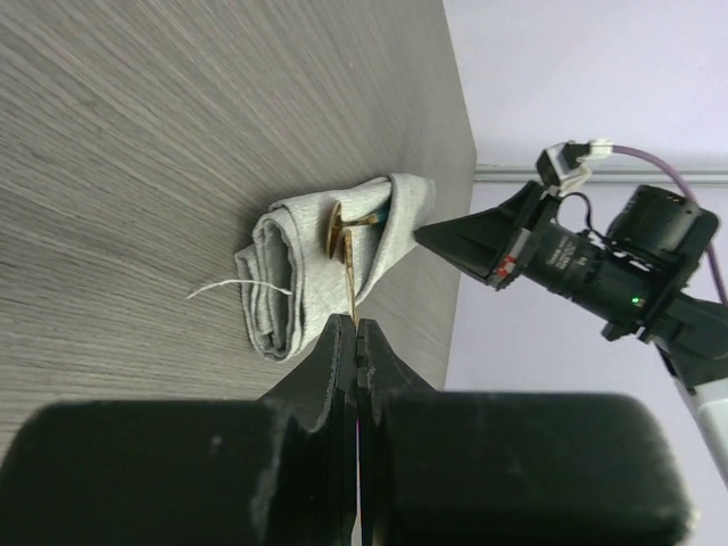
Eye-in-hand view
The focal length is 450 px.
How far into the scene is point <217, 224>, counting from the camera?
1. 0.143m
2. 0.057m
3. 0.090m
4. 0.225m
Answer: 4.
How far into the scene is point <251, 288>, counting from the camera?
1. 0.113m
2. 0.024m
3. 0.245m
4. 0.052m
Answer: 3.
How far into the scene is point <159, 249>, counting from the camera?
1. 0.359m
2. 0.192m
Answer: 2.
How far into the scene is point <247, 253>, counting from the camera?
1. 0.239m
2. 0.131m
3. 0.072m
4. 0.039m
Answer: 1.
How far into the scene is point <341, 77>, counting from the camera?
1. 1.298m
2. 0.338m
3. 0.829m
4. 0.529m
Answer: 2.
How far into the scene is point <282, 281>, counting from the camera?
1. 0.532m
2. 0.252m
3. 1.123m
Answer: 2.
